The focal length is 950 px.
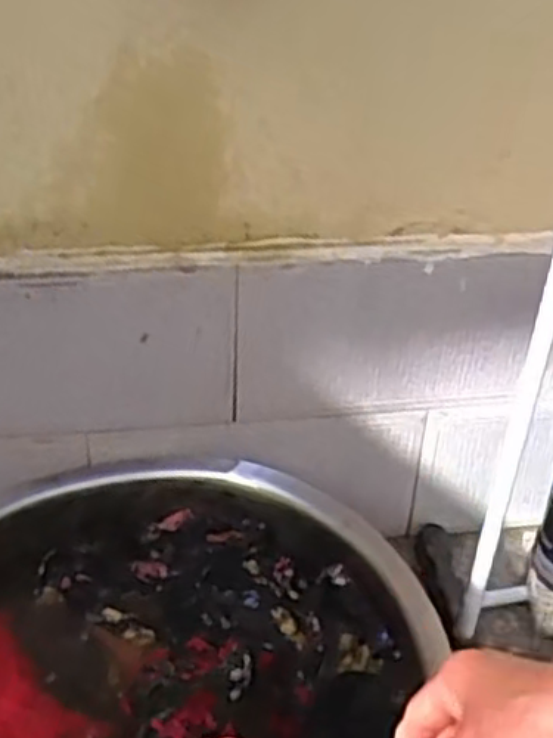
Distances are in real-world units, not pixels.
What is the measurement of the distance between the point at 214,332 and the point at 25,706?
42.4 centimetres

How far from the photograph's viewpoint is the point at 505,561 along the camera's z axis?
4.180 ft

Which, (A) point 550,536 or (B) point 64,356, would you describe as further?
(A) point 550,536

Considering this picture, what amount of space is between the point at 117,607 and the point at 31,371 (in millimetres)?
265

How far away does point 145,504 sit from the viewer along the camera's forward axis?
3.553 feet

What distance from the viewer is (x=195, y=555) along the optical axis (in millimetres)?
1058

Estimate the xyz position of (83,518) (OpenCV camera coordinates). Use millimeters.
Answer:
(-218, 170, 1060)

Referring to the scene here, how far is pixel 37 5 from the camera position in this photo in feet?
2.690

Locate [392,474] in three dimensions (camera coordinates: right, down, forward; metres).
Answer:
(0.148, 0.135, 1.195)

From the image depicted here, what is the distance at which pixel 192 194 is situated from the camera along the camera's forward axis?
3.133 ft

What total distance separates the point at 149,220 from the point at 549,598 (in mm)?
646

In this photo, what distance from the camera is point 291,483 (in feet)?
3.512

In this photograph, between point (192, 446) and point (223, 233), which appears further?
point (192, 446)

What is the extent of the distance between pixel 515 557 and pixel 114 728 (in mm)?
629

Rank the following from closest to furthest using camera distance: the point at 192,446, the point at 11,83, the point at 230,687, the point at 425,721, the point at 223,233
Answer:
the point at 425,721 → the point at 230,687 → the point at 11,83 → the point at 223,233 → the point at 192,446

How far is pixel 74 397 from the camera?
1.040 meters

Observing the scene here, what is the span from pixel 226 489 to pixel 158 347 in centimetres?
18.4

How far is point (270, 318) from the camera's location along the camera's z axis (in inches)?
40.53

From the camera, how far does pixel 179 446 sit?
43.47 inches

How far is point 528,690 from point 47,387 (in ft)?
2.363

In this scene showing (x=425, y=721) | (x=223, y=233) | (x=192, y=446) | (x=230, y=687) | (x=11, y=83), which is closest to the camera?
(x=425, y=721)

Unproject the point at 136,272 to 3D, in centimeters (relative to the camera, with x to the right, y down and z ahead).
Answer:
(-13.9, -9.4, 96.3)

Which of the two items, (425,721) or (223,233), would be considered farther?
(223,233)
